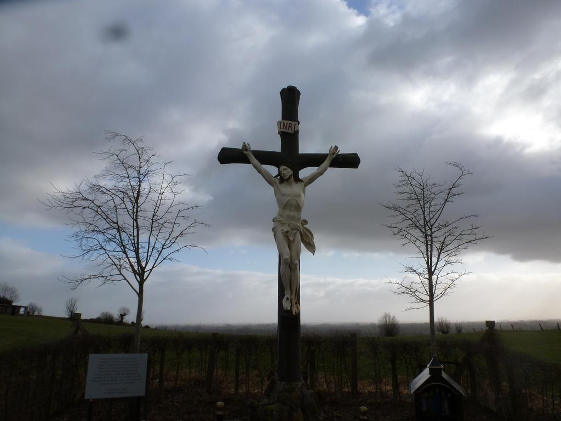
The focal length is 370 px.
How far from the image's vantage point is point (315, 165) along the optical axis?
607 centimetres

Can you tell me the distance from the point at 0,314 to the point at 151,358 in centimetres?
2434

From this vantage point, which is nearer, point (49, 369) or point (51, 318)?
point (49, 369)

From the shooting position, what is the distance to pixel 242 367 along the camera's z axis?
31.0 feet

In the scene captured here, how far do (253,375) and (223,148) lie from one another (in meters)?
7.56

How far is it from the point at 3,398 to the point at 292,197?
7493 mm

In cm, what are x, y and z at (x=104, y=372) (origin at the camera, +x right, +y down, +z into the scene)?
(-279, 257, 588)

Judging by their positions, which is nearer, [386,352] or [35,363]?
[35,363]

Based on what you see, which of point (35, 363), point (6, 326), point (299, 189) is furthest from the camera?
point (6, 326)

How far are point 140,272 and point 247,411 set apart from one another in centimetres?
369

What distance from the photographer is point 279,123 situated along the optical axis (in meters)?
5.86

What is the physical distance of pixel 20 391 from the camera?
6965 mm

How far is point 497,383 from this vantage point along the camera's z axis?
7.57 meters

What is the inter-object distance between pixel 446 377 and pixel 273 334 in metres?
6.56

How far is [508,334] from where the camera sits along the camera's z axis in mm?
19500

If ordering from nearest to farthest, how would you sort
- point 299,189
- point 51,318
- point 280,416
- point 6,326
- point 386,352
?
1. point 280,416
2. point 299,189
3. point 386,352
4. point 6,326
5. point 51,318

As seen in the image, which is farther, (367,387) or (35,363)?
(367,387)

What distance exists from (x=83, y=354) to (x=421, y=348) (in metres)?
7.94

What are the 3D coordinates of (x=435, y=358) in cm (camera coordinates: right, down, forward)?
(190, 181, 453)

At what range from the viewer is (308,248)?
5371 mm

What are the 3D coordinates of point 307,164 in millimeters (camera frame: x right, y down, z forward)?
(439, -741, 6004)

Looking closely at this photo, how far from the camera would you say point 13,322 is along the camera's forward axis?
72.0 feet

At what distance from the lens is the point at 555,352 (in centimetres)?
1316
